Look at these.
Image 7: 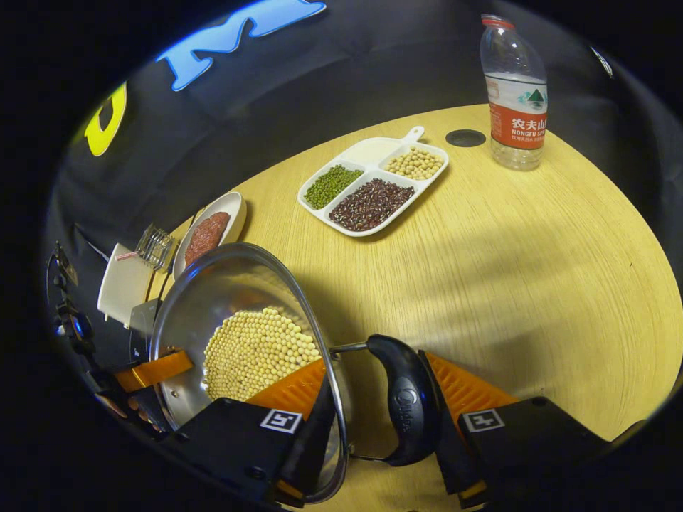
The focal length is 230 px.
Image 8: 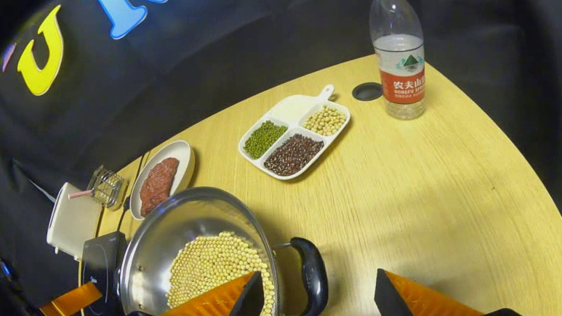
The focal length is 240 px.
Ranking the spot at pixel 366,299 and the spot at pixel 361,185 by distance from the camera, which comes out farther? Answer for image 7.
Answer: The spot at pixel 361,185 lies farther out.
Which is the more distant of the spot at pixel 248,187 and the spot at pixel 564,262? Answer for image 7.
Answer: It would be the spot at pixel 248,187.
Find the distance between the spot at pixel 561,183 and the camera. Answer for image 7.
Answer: Around 5.4 inches.
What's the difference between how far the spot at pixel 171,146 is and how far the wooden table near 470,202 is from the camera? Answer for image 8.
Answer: By about 13.6 inches.
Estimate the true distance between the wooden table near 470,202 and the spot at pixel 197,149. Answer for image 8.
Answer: Somewhere around 19.9 inches.
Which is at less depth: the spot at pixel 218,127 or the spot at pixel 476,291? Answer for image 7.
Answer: Looks like the spot at pixel 476,291.
